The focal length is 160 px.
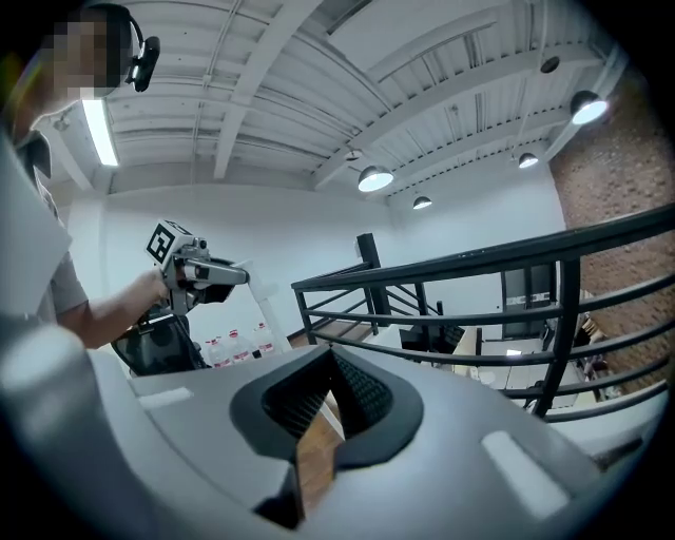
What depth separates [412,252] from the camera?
548.6cm

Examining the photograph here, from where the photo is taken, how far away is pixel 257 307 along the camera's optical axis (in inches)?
87.93

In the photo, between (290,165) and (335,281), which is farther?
(290,165)

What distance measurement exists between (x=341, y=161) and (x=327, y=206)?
1038mm

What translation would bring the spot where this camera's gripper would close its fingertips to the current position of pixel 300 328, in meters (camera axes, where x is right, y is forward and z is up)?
(-0.568, 2.528, -1.044)

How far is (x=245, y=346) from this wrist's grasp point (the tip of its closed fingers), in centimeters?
230.8

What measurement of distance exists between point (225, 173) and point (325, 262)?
7.773ft

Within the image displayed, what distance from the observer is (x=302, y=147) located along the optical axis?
7.494 feet

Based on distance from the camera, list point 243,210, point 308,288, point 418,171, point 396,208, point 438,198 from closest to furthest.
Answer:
point 308,288 < point 243,210 < point 418,171 < point 438,198 < point 396,208

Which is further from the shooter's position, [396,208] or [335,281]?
[396,208]

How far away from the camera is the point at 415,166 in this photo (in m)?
3.340

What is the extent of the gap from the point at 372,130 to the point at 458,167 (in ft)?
12.649

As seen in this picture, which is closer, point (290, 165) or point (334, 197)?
point (290, 165)

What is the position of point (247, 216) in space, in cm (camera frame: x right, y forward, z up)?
(-133.6, 226.4, 75.5)

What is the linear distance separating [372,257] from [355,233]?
2.180m

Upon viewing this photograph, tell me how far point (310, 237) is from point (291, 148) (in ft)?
5.286

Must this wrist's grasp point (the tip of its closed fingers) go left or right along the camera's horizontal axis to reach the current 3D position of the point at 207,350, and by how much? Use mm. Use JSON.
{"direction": "left", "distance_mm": 1566}

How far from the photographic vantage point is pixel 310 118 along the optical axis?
1720mm

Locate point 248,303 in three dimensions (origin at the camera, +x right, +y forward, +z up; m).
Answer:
(-1.238, 2.147, -0.555)

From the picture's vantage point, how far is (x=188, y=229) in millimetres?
1693

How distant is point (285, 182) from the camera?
2764 mm

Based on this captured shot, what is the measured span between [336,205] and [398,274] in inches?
132.62

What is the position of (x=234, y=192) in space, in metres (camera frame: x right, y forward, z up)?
(-1.535, 2.141, 1.134)

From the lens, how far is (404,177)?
3619mm

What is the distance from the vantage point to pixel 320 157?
8.739 ft

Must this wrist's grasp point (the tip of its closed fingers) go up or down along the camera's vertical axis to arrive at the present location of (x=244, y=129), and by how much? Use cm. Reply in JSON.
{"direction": "up", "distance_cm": 184.3}

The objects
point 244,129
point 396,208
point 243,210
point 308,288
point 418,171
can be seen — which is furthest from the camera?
point 396,208
